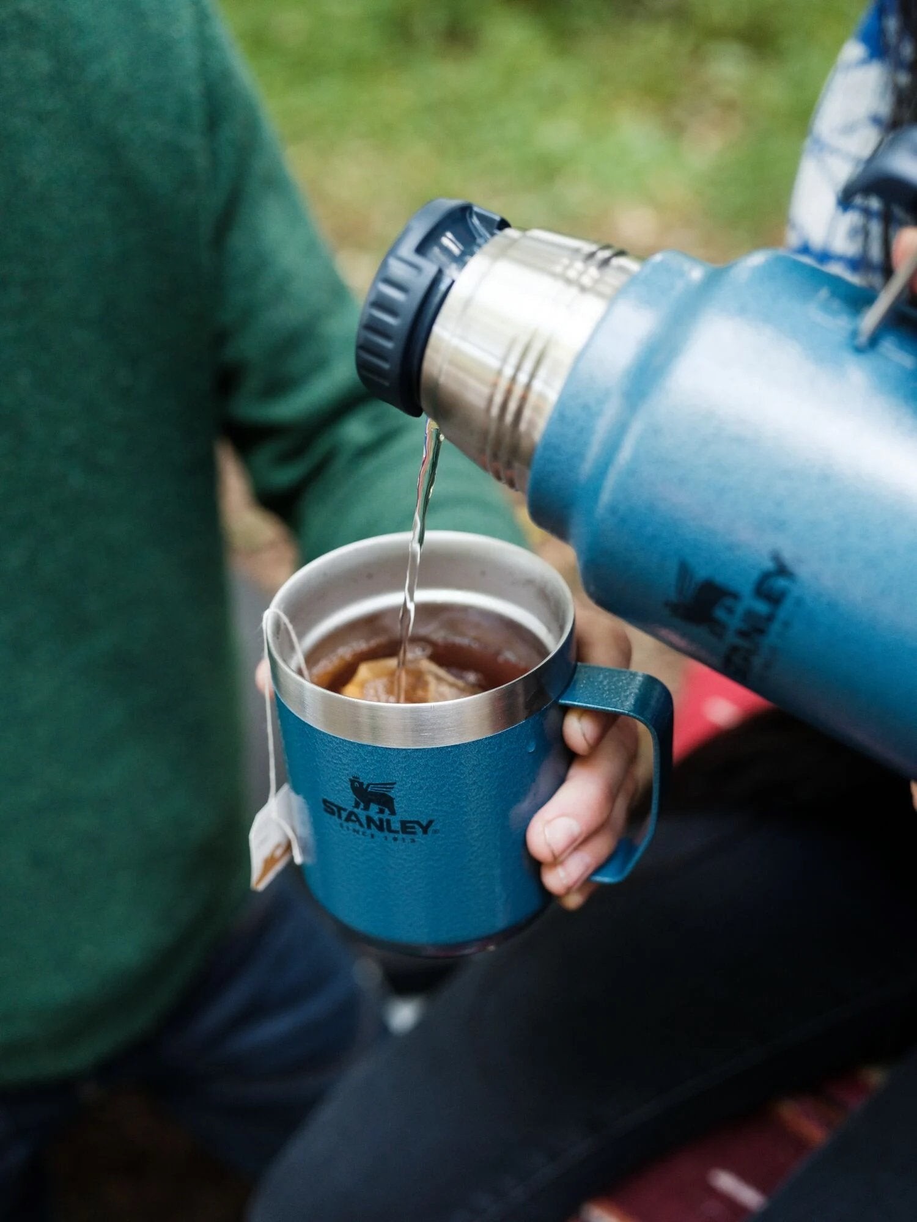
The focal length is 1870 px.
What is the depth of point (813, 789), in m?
0.774
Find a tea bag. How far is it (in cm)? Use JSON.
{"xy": [414, 682], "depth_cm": 57.6}
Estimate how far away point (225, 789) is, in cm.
82.4
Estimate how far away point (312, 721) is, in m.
0.535
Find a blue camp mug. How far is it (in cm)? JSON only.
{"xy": [440, 761], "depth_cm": 53.0}
